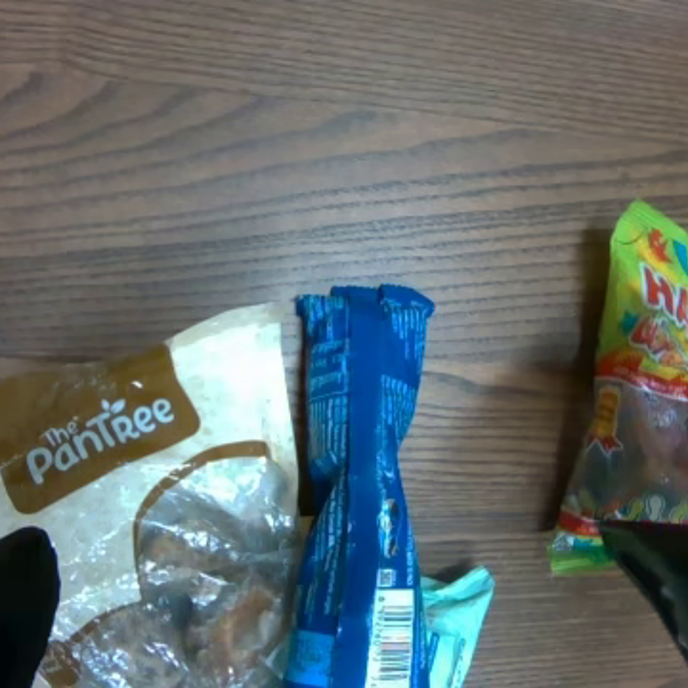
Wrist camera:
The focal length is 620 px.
> Determine the axial distance between the fingertips and the candy bag at (650, 476).
A. 0.26 m
B. 0.15 m
B.
> For alignment with the candy bag at (650, 476), what lateral step should the arm take?
A. left 0.12 m
B. right 0.12 m
B.
> Under 0.075 m from my fingertips to the blue packet at (358, 627)?
A. No
B. Yes
A.
